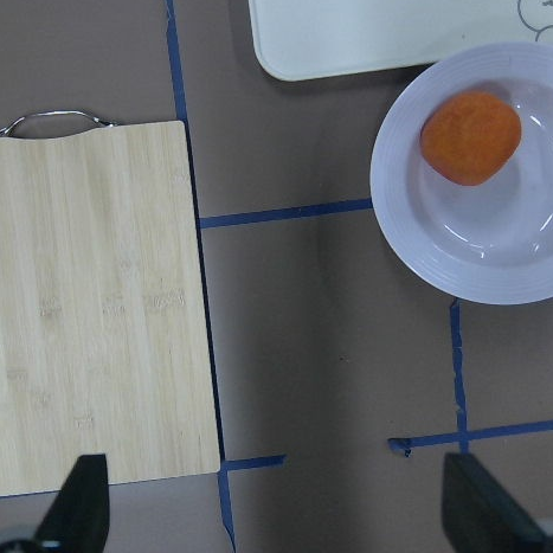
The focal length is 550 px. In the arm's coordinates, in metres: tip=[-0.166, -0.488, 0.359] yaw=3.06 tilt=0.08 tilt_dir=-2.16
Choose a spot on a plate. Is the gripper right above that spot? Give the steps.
Plate: at (497, 242)
Going straight down, the gripper lands at: (230, 314)
Offset right in the image ≈ 0.255 m
Offset up in the image ≈ 0.062 m
Image right, in the arm's axes = (cos(yaw), sin(yaw)) = (cos(3.06), sin(3.06)) = (-0.997, 0.082)
Image up, in the arm's axes = (-sin(yaw), cos(yaw)) = (-0.082, -0.997)
Move = offset right × image right + offset up × image up = 0.255 × (-0.997, 0.082) + 0.062 × (-0.082, -0.997) = (-0.259, -0.041) m
New position = tip + move = (-0.166, -0.488) + (-0.259, -0.041) = (-0.425, -0.529) m
Distance to move = √((-0.259)² + (-0.041)²) = 0.262 m
Lined up (within 0.02 m)? 0.262 ≥ 0.02, so no
